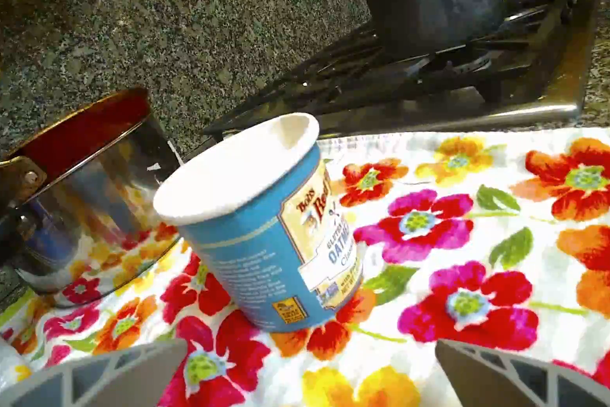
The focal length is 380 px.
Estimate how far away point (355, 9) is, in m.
0.935
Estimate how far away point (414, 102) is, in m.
0.363
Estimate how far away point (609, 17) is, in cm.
37.8
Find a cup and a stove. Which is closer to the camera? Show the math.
Cup: at (252, 204), depth ≈ 14.3 cm
Stove: at (523, 74), depth ≈ 27.0 cm
Depths: 14.3 < 27.0
Closer to the camera: cup
